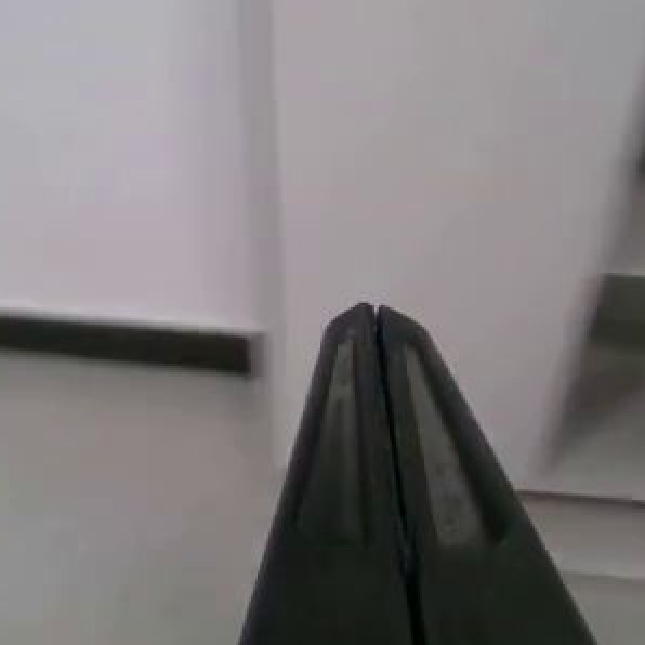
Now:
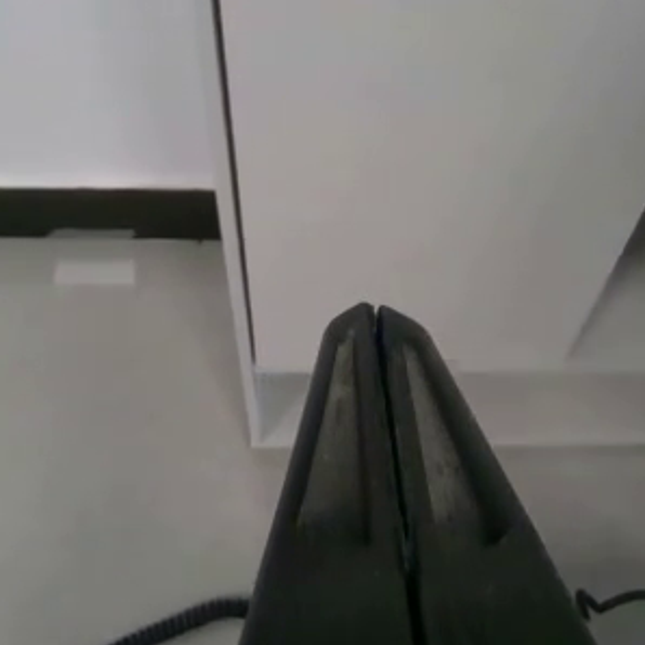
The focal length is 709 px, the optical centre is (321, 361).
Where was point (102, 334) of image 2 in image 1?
[172, 436]
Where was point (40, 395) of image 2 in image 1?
[115, 478]
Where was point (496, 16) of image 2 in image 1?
[449, 203]
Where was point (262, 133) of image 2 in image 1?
[292, 273]
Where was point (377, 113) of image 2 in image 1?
[372, 264]
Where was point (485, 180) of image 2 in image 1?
[456, 317]
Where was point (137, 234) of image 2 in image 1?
[211, 361]
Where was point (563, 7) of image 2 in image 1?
[495, 199]
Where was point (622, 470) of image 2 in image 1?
[610, 592]
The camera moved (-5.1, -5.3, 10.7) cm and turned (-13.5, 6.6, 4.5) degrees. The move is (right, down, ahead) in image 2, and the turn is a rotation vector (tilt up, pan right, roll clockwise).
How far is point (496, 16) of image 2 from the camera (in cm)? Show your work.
In image 1: (449, 203)
Lens distortion: small
Without the rotation = (449, 203) rotated by (13.5, -6.6, -4.5) degrees = (353, 11)
Shift in x = 353 − 496 = -143 px
Pixels from centre = 353 − 321 = 32 px
Depth = (focal length × move right − pixels from centre × move ahead) ÷ shift = (709 × (-5.1) − 32 × 10.7) ÷ (-143) = (-3615.9 − 342.4) ÷ (-143) = -3958.3 ÷ (-143) = 27.7 cm
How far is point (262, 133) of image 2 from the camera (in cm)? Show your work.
In image 1: (292, 273)
Lens distortion: small
Without the rotation = (292, 273) rotated by (13.5, -6.6, -4.5) degrees = (191, 99)
Shift in x = 191 − 262 = -71 px
Pixels from centre = 191 − 321 = -130 px
Depth = (focal length × move right − pixels from centre × move ahead) ÷ shift = (709 × (-5.1) − (-130) × 10.7) ÷ (-71) = (-3615.9 − (-1391)) ÷ (-71) = -2224.9 ÷ (-71) = 31.3 cm
